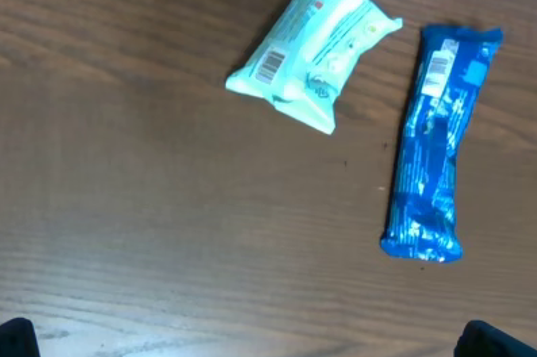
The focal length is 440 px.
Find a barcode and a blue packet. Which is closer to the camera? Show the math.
Barcode: at (269, 66), depth: about 31.0 cm
Blue packet: at (459, 50), depth: about 34.2 cm
Depths: 31.0 < 34.2
Closer: barcode
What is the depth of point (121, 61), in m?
0.318
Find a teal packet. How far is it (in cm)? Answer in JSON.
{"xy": [332, 25], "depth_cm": 31.6}
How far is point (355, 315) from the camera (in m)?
0.355
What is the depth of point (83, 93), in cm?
31.3
